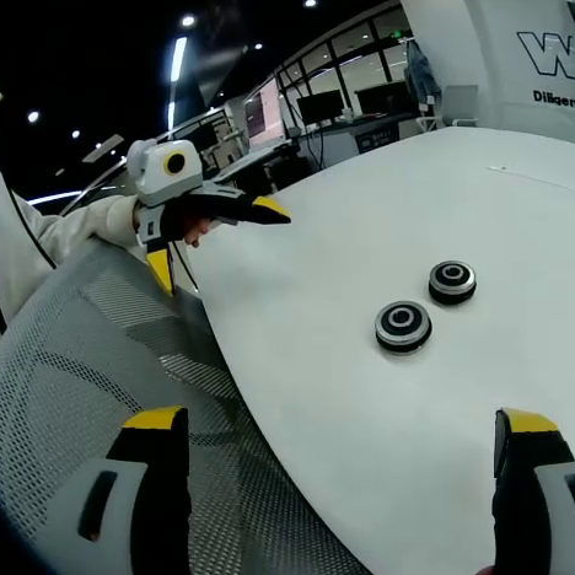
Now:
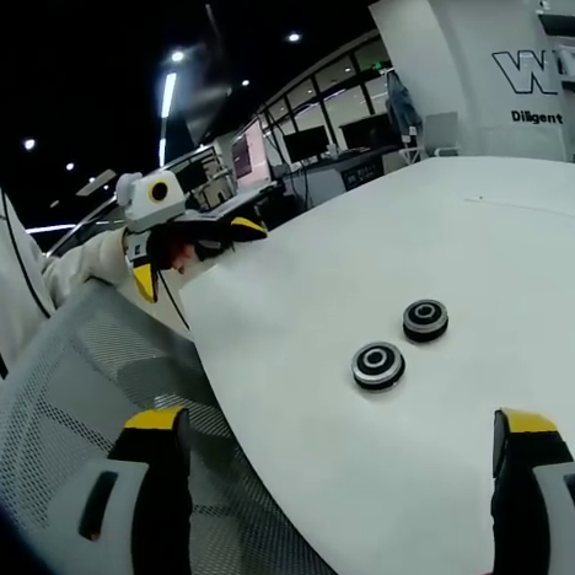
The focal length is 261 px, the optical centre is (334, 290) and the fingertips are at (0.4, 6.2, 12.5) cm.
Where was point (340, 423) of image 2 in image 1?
[361, 387]
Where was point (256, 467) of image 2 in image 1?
[263, 431]
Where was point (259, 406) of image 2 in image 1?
[272, 368]
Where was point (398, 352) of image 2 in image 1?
[425, 312]
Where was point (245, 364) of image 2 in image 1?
[258, 323]
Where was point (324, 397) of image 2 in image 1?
[344, 358]
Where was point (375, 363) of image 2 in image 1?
[401, 322]
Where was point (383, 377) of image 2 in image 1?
[408, 338]
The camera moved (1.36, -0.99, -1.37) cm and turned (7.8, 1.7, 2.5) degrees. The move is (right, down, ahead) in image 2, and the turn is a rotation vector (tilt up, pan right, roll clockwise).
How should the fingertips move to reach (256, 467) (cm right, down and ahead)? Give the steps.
Match in image 1: (263, 431)
Lens distortion: too large to triangulate
Depth ≈ 16.6 cm
Right of the camera ≈ -6.2 cm
Down from the camera ≈ 14.1 cm
Offset = (right, down, depth) - fingertips = (-6.2, 14.1, 16.6) - (0.4, 6.2, 12.5) = (-6.6, 7.9, 4.1) cm
Between the fingers? no
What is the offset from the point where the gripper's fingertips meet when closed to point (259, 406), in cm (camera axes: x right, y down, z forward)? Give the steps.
Match in image 1: (272, 368)
Lens distortion: too large to triangulate
Depth ≈ 22.1 cm
Right of the camera ≈ -7.0 cm
Down from the camera ≈ 10.9 cm
Offset = (right, down, depth) - fingertips = (-7.0, 10.9, 22.1) - (0.4, 6.2, 12.5) = (-7.4, 4.7, 9.6) cm
Between the fingers? no
